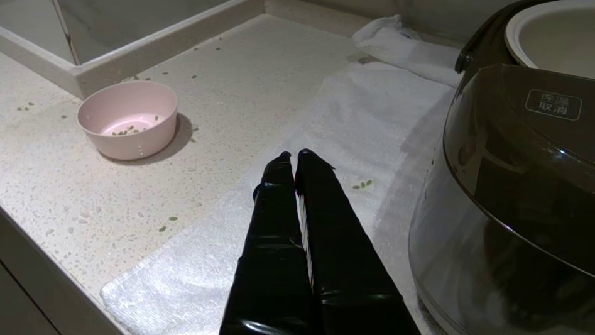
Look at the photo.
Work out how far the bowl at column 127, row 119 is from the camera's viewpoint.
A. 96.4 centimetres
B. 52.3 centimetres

B

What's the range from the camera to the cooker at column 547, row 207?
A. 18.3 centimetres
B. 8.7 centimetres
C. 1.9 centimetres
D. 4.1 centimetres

A

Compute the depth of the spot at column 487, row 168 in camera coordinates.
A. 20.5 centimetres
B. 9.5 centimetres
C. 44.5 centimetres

A

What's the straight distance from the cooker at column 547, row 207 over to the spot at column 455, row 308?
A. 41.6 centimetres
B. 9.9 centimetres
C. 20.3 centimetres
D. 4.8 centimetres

B

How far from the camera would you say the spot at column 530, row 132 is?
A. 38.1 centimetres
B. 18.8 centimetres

B

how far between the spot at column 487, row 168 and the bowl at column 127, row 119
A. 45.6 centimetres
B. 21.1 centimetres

A

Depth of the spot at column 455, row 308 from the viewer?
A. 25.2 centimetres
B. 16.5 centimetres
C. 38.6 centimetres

A

